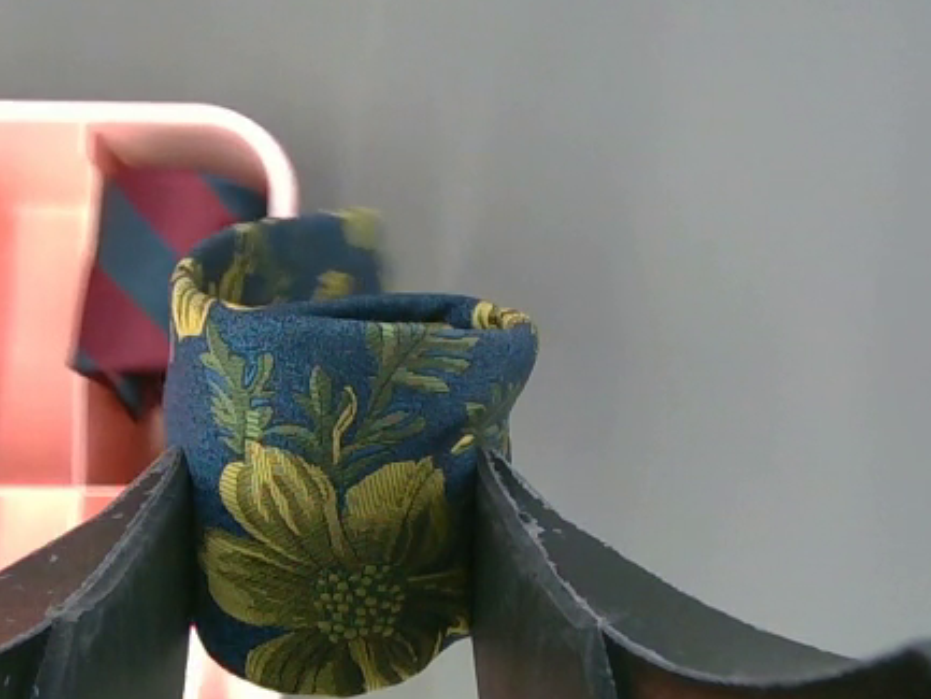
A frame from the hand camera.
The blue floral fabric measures 4.4 cm across.
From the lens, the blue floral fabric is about 11.5 cm away.
